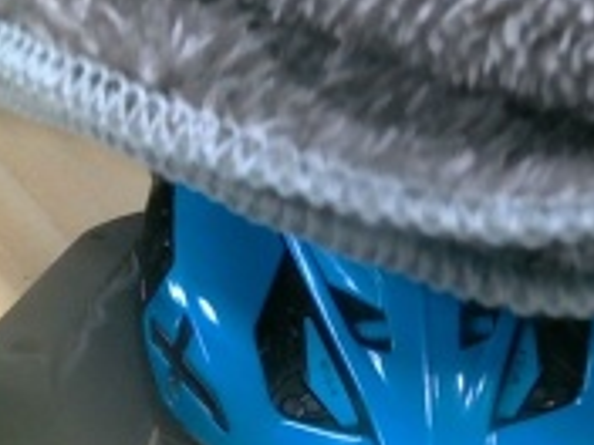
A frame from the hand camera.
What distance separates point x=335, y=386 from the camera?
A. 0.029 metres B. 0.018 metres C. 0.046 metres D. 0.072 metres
D

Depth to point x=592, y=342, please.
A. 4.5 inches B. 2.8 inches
B

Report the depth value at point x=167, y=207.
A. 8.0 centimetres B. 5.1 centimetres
A

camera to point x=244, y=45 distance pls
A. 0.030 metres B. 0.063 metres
B

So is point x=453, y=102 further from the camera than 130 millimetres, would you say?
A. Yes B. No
B

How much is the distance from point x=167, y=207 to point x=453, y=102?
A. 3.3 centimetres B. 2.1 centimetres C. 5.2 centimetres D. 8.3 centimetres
A

